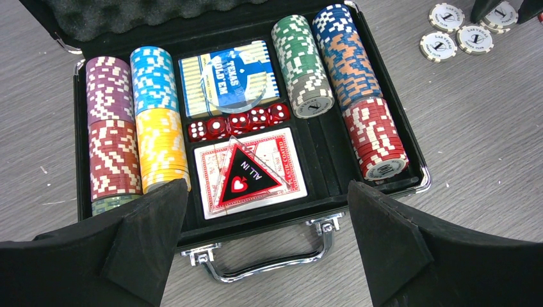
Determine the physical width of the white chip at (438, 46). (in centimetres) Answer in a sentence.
The true width of the white chip at (438, 46) is 3.9cm.
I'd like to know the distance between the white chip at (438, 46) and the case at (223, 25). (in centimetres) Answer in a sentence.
The direct distance between the white chip at (438, 46) and the case at (223, 25) works out to 23.6cm.
